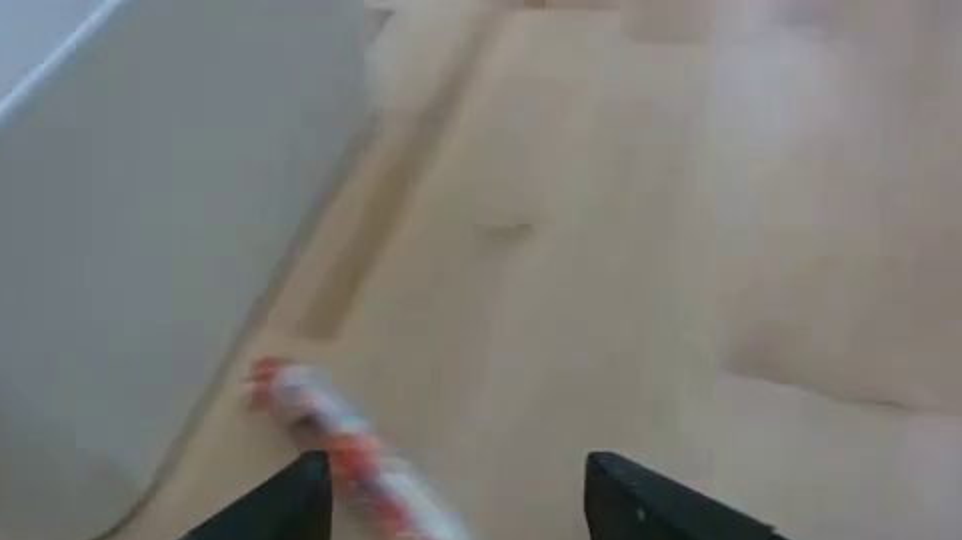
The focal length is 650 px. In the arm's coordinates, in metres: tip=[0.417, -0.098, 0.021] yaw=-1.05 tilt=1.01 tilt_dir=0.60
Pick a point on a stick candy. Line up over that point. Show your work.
Stick candy: pixel (387, 499)
Going straight down, the gripper lands at: (469, 534)
Offset right in the image ≈ -0.015 m
Offset up in the image ≈ 0.005 m
Image right, in the arm's axes = (cos(yaw), sin(yaw)) = (cos(-1.05), sin(-1.05)) = (0.498, -0.867)
Image up, in the arm's axes = (-sin(yaw), cos(yaw)) = (0.867, 0.498)
Move = offset right × image right + offset up × image up = -0.015 × (0.498, -0.867) + 0.005 × (0.867, 0.498) = (-0.003, 0.015) m
Target = tip + move = (0.417, -0.098) + (-0.003, 0.015) = (0.414, -0.083) m
Distance to move = √((-0.003)² + 0.015²) = 0.015 m
Lined up already (within 0.02 m)? 0.015 < 0.02, so yes
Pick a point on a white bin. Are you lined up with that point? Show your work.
White bin: pixel (57, 239)
Going straight down, the gripper lands at: (469, 534)
Offset right in the image ≈ -0.062 m
Offset up in the image ≈ 0.029 m
Image right, in the arm's axes = (cos(yaw), sin(yaw)) = (cos(-1.05), sin(-1.05)) = (0.498, -0.867)
Image up, in the arm's axes = (-sin(yaw), cos(yaw)) = (0.867, 0.498)
Move = offset right × image right + offset up × image up = -0.062 × (0.498, -0.867) + 0.029 × (0.867, 0.498) = (-0.006, 0.068) m
Target = tip + move = (0.417, -0.098) + (-0.006, 0.068) = (0.411, -0.030) m
Distance to move = √((-0.006)² + 0.068²) = 0.068 m
Lined up (within 0.02 m)? 0.068 ≥ 0.02, so no
